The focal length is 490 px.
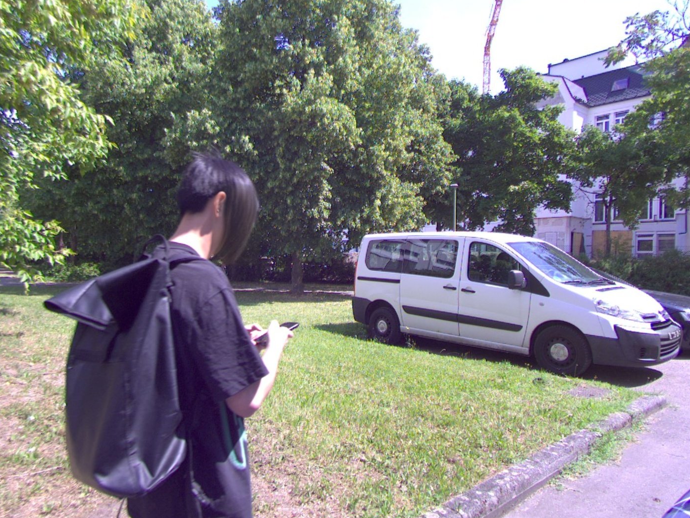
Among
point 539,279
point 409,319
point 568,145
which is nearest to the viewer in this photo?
point 539,279

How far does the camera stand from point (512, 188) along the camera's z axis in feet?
71.8

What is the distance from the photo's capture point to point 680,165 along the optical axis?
69.2 ft

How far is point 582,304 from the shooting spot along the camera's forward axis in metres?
6.50

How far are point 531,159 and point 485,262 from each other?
19.3 m

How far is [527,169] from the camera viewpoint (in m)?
25.7

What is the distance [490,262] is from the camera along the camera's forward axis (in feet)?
26.3

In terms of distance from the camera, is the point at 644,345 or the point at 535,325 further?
the point at 535,325

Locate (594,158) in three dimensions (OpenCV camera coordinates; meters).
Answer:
(9.80, -3.81, 20.68)

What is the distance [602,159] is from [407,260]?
50.1ft

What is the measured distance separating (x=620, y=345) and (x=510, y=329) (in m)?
1.33

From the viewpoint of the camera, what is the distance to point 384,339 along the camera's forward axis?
344 inches

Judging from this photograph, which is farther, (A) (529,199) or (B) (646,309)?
(A) (529,199)

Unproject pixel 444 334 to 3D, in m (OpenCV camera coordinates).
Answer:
(1.54, 1.13, 7.90)

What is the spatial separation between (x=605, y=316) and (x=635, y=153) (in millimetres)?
18216

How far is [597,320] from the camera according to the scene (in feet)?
20.9

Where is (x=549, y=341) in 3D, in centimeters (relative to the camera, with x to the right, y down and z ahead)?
(267, 105, 680)

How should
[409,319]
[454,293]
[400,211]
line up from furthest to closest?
[400,211] → [409,319] → [454,293]

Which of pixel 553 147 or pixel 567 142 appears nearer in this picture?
pixel 567 142

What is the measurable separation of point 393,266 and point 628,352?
3736 mm

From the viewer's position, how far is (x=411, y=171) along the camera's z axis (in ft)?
89.3

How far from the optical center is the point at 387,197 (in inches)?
629

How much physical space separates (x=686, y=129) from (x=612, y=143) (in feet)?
10.4
